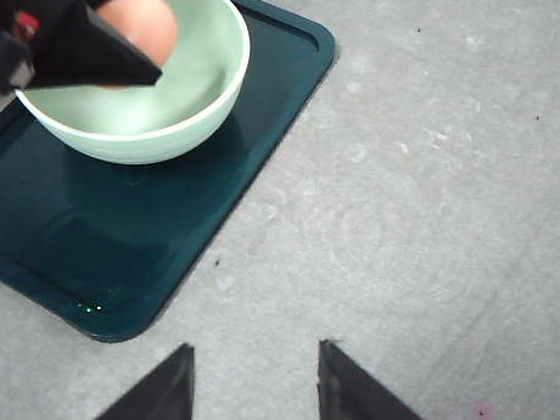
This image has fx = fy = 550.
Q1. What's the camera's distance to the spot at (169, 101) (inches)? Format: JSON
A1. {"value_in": 14.1}

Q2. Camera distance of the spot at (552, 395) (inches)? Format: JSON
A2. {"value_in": 11.3}

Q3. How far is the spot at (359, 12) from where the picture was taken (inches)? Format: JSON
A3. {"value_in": 16.9}

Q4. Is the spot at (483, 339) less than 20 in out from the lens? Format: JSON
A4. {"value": true}

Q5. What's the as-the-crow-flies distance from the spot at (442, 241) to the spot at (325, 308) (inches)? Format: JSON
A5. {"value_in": 3.3}

